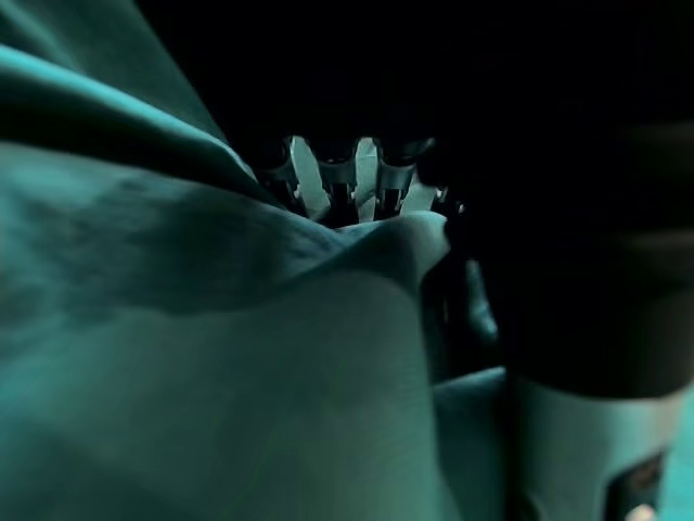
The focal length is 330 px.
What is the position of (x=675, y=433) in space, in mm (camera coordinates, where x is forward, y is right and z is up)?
(62, 61, -31)

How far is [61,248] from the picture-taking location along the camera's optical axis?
0.072 m

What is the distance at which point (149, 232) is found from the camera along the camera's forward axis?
3.11 inches

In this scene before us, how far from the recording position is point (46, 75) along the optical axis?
7.2 centimetres

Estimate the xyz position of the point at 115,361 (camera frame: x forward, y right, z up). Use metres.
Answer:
(0.062, -0.045, -0.017)

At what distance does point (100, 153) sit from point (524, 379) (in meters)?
0.114

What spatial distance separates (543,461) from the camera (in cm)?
6.6

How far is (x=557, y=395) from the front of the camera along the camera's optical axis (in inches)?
2.50

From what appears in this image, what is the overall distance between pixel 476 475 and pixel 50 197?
11.2 centimetres

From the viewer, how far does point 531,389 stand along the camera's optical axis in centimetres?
6.7

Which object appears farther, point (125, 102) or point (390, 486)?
point (125, 102)

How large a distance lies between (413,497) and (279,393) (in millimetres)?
32

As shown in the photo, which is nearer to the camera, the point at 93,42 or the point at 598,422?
the point at 598,422

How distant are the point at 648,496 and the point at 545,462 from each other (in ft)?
0.065

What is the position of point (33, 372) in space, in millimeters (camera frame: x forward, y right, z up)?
(58, -57, -18)

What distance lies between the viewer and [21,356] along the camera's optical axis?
5.9 centimetres

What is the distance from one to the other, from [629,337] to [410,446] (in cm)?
4.3

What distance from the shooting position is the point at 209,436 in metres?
0.056

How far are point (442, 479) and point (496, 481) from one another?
13 mm

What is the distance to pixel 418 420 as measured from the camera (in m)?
0.069
